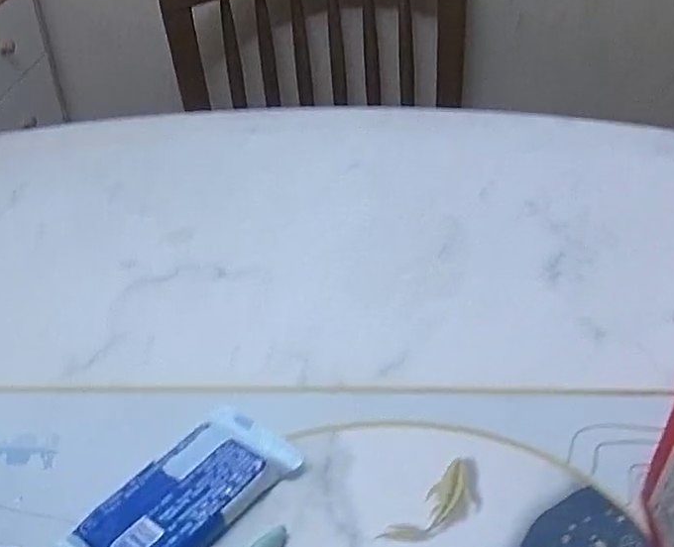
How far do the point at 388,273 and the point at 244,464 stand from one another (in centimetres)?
15.6

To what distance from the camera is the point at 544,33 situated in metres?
1.13

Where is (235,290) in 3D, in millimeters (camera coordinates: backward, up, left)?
(-398, -9, 55)

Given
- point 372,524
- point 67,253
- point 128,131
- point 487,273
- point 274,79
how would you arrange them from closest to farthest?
point 372,524, point 487,273, point 67,253, point 128,131, point 274,79

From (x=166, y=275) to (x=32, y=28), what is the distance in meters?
0.90

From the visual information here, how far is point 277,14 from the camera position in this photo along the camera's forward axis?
109.9 cm

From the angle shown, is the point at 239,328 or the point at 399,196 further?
the point at 399,196

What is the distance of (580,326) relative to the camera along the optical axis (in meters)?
0.37

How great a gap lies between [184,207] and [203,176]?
0.04 m

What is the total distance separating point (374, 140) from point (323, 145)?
0.04 m

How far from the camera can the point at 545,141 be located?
1.734 feet

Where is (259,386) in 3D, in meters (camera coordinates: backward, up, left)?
(-0.340, -0.053, 0.036)

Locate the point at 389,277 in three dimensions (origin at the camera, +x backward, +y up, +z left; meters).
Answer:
(-0.402, -0.002, -0.028)

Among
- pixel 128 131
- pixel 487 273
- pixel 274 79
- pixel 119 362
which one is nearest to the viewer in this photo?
pixel 119 362

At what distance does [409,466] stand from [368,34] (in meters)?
0.94

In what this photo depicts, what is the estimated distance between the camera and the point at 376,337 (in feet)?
1.19

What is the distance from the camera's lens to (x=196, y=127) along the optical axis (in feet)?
1.86

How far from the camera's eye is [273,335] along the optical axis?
14.52 inches

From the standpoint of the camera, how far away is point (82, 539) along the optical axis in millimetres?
258

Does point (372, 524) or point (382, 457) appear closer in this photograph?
point (372, 524)

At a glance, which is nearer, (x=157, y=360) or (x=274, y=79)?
(x=157, y=360)

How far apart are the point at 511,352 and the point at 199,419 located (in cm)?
15.2

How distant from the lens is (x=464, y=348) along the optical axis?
356 mm
